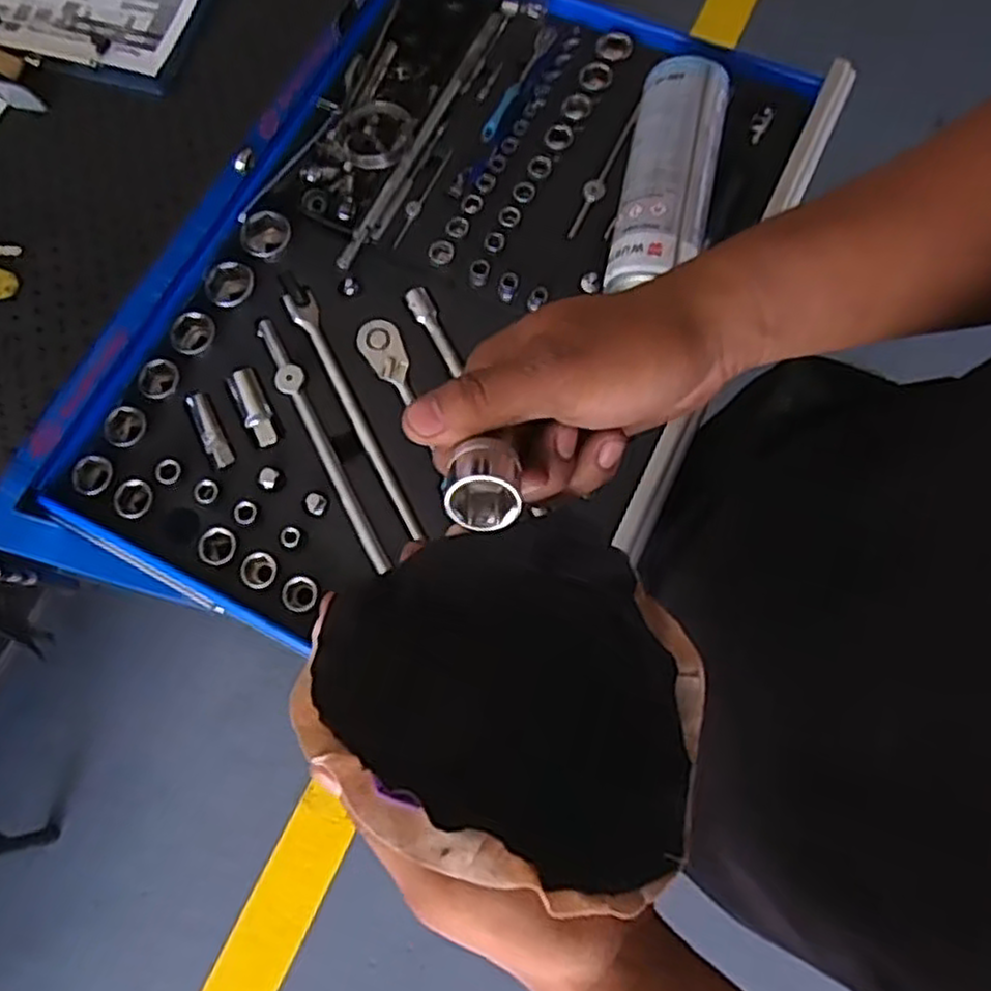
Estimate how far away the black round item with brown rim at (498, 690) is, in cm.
31.2
